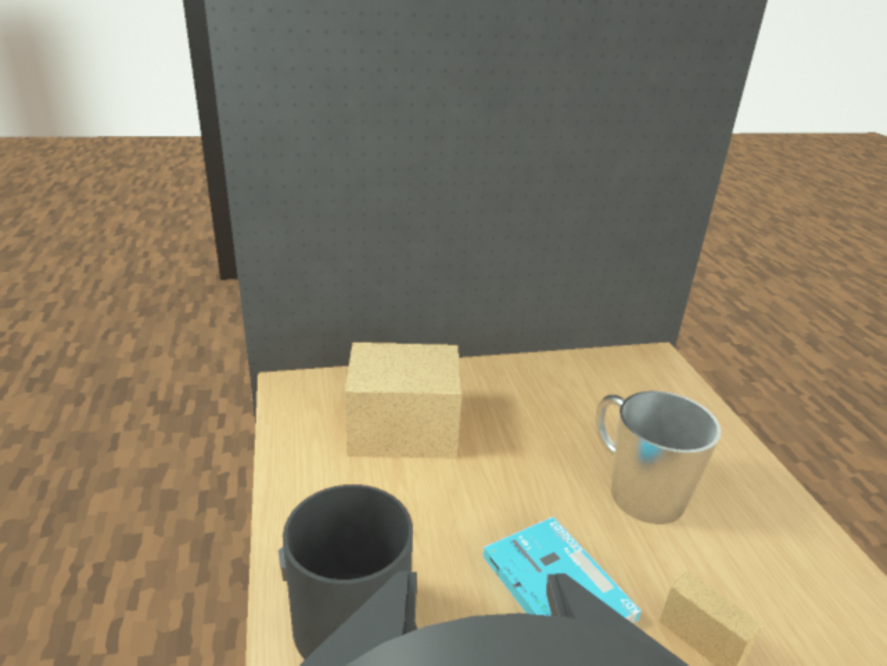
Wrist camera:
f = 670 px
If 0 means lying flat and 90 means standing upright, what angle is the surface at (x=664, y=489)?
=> 84 degrees
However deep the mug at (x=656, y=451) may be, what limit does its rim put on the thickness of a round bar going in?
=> 84 millimetres
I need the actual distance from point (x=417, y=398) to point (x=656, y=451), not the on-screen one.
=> 225 millimetres
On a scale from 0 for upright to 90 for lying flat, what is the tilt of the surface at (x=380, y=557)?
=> 0 degrees
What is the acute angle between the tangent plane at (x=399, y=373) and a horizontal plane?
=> 0 degrees
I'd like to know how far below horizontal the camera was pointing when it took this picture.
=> 31 degrees
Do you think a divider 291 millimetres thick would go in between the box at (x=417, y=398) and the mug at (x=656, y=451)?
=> no
